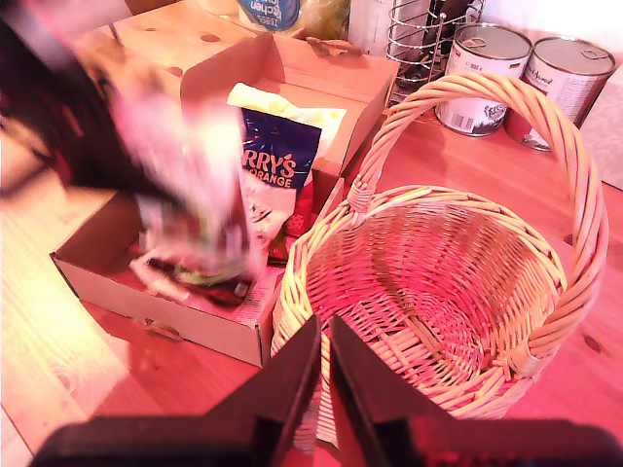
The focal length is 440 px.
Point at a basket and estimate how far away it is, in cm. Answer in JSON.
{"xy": [428, 292], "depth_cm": 41.9}
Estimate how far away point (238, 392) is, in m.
0.087
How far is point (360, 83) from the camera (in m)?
0.607
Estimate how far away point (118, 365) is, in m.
0.378
